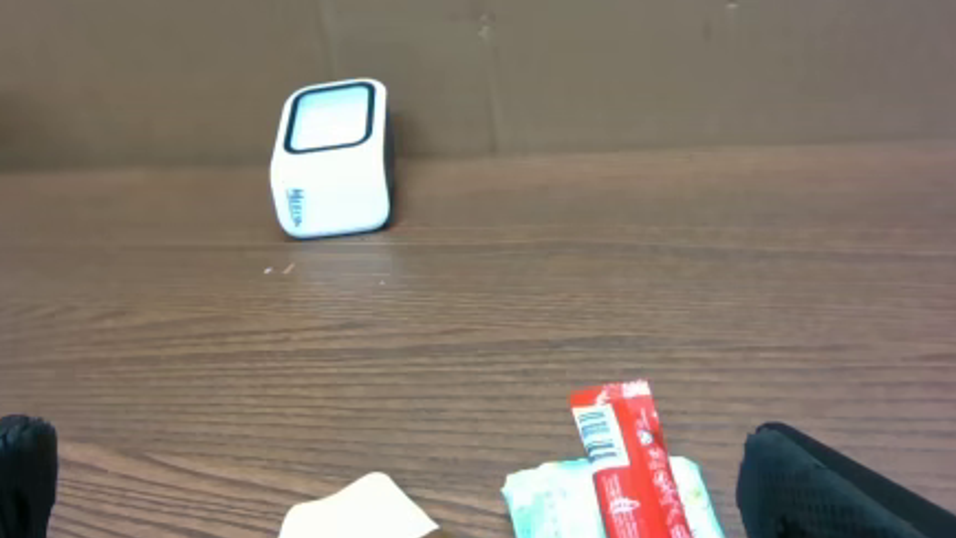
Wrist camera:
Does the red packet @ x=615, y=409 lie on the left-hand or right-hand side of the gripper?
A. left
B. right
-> B
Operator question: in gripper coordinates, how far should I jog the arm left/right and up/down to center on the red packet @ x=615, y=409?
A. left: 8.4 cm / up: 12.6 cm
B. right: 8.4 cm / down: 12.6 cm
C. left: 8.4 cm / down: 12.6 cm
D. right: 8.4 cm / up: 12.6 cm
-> B
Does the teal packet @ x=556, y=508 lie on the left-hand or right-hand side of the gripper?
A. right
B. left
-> A
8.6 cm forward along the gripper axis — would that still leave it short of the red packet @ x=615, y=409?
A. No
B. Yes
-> B
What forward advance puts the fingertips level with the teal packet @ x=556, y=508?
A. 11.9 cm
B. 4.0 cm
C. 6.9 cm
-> A
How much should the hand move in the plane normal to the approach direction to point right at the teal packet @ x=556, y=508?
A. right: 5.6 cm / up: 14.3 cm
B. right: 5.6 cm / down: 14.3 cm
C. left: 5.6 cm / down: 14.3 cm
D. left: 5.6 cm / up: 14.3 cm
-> B
